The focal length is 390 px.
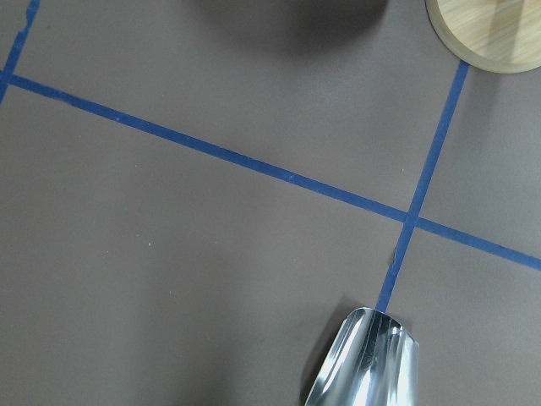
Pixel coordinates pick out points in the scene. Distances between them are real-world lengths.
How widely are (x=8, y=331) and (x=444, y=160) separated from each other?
42.6cm

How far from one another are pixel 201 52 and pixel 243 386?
0.31 m

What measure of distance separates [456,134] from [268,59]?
188 millimetres

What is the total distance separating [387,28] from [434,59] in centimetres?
5.3

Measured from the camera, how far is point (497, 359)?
0.36 metres

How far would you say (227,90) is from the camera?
1.189 ft

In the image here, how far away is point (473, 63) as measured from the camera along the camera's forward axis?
364 millimetres

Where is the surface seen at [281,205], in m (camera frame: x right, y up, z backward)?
(0.009, -0.004, -0.359)

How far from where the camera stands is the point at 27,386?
348 mm

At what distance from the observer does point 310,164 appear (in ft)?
1.19

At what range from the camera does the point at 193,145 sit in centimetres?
36.0

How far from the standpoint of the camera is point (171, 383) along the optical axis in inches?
13.82

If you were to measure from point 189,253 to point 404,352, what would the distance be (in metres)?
0.21

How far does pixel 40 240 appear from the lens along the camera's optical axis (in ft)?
1.16

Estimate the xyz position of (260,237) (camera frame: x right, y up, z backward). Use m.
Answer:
(-0.010, -0.033, -0.358)

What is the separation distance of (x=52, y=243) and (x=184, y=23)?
0.772 feet

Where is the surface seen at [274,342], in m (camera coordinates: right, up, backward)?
(0.002, -0.127, -0.354)

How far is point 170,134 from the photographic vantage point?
1.180 feet
